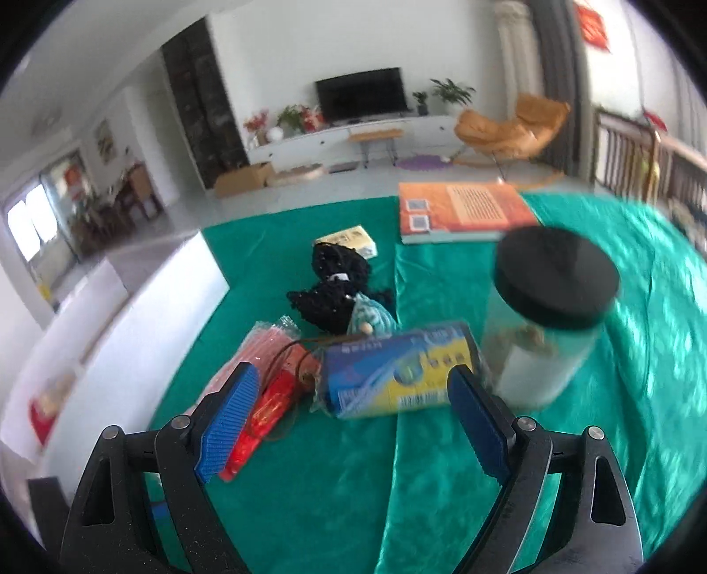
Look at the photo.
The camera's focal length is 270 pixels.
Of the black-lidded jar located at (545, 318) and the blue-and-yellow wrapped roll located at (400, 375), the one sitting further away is the blue-and-yellow wrapped roll.
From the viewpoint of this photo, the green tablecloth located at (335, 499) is 16cm away.
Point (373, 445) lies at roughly 19cm from the camera.
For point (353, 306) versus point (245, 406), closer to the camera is point (245, 406).
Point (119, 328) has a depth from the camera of 19cm.
